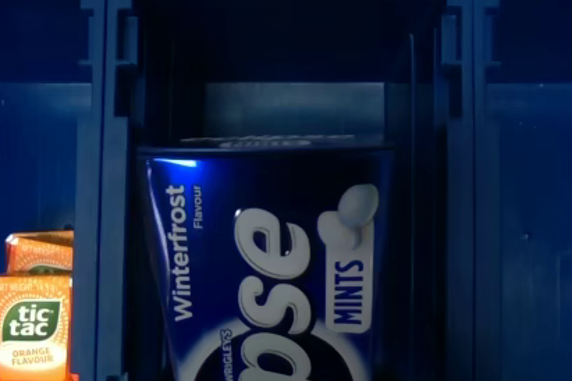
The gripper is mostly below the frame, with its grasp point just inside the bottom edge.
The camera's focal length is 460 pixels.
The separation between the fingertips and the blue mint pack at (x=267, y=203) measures 0.049 metres.
